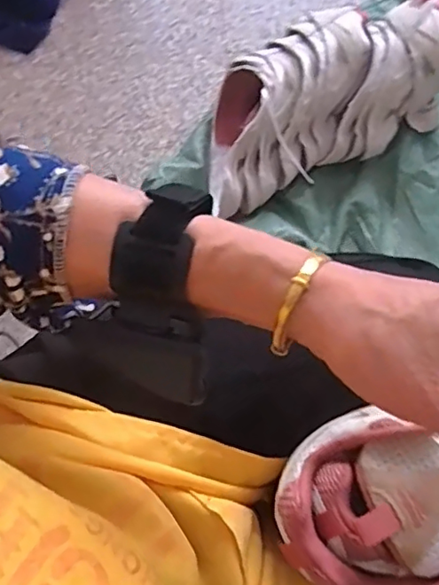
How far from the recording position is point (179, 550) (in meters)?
0.320

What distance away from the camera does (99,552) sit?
25.7 cm

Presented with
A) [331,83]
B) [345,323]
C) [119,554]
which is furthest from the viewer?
[331,83]

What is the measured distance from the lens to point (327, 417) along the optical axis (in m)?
0.366

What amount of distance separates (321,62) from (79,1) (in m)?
0.561

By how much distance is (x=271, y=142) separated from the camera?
2.704ft

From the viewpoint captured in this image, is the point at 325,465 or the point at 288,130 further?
the point at 288,130

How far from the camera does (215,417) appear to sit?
366 mm

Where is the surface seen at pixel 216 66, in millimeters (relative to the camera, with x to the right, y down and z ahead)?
(-5, -416, 1007)

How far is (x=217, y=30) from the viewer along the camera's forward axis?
3.403 ft

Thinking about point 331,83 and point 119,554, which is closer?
point 119,554

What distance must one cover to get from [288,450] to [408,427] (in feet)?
0.272

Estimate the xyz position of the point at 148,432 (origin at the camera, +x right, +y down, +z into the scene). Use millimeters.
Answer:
(-45, 88, 357)

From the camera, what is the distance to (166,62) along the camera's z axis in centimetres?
101.6

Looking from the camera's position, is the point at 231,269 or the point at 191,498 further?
the point at 191,498

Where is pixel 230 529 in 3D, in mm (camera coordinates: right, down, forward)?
(7, 143, 344)

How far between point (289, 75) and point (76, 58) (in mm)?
451

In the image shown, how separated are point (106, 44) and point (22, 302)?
914 millimetres

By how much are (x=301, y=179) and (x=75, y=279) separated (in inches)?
26.85

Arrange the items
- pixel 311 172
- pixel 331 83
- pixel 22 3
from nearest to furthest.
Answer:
pixel 331 83 < pixel 311 172 < pixel 22 3

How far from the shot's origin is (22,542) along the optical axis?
0.239 m

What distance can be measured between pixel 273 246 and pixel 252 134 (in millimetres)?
590

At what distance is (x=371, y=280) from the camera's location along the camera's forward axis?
0.234 metres
